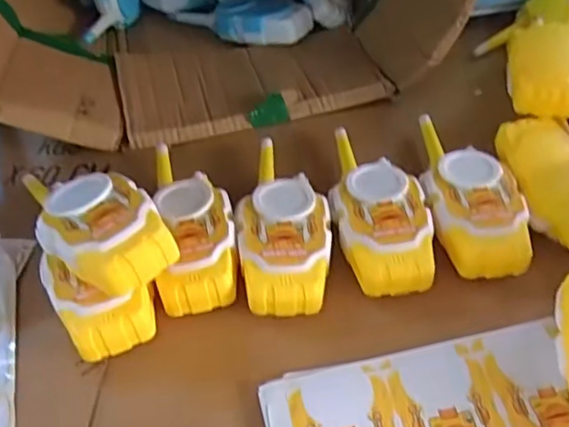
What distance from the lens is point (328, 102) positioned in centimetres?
56.3

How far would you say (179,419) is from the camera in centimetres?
36.8

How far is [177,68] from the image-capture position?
601 mm

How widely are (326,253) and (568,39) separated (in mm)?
305

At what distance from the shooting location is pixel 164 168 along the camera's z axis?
503 millimetres

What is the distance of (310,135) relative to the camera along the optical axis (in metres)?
0.541

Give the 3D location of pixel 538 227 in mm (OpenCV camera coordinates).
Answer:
(182, 10, 431)

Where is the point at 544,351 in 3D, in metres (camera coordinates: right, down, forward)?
(0.161, 0.085, 0.372)

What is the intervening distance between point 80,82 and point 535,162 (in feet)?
1.301

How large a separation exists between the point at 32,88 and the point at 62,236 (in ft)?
0.687

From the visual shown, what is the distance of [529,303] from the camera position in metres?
0.400

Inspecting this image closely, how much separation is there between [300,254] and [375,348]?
0.255 feet

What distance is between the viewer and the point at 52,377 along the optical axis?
15.36 inches

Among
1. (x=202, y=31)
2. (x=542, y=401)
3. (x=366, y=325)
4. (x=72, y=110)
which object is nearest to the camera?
(x=542, y=401)

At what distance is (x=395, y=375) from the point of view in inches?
14.60

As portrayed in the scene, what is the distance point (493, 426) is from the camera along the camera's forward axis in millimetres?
347

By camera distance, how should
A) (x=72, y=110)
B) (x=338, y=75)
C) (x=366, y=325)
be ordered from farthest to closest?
1. (x=338, y=75)
2. (x=72, y=110)
3. (x=366, y=325)

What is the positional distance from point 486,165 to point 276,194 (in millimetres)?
160

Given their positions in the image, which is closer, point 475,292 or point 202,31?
point 475,292

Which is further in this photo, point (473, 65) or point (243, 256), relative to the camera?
point (473, 65)

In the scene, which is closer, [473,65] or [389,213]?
[389,213]

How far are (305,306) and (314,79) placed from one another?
0.271 metres

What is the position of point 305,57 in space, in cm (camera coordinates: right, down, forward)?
(2.2, -15.9, 61.8)
